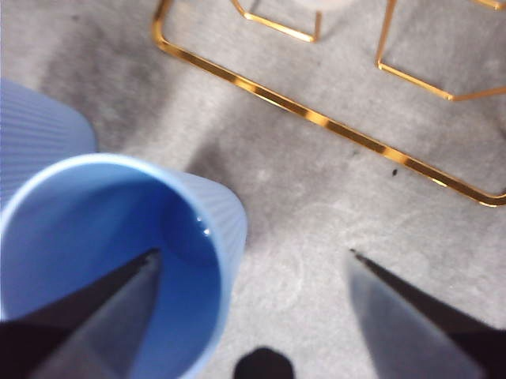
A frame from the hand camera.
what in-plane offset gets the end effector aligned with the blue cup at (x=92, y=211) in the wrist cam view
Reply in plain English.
7.0 cm left and 0.9 cm up to line up with the blue cup at (x=92, y=211).
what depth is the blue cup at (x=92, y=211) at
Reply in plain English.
I'd say 15.0 cm.
